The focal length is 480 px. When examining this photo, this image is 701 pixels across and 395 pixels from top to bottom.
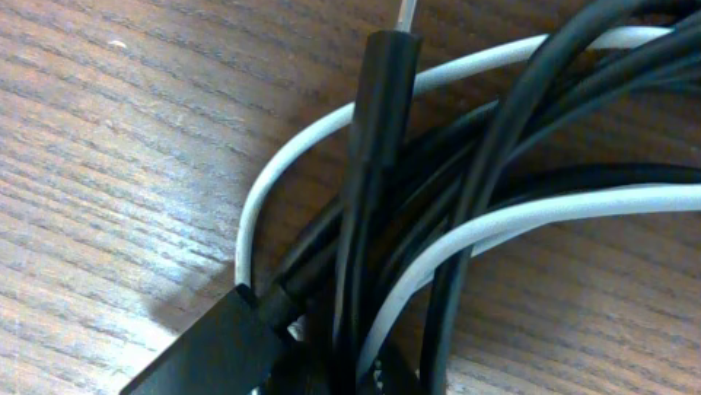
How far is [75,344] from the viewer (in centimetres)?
9.9

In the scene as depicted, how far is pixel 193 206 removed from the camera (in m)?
0.089

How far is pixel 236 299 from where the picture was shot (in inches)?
3.33

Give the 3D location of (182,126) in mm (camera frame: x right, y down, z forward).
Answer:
(-30, -13, 84)

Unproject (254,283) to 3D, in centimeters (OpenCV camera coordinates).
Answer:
(-1.9, 1.7, 9.3)

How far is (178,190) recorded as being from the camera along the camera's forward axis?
0.288 ft

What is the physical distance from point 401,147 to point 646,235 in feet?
0.163

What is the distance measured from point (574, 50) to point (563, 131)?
15mm

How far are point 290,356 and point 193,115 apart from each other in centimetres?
4.6

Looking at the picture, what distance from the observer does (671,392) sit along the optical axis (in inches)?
3.76

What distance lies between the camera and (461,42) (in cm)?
7.8

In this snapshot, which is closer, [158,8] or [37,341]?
[158,8]

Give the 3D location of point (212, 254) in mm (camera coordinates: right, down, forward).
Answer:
(-27, 11, 91)

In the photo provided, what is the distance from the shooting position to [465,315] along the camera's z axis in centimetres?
9.3

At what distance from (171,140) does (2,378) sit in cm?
6.9

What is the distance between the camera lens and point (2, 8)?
0.080 meters

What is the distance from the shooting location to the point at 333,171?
8.5 cm

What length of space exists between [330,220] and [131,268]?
0.138 ft

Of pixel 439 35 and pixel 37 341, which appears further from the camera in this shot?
pixel 37 341

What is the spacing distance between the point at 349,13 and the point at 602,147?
49 mm
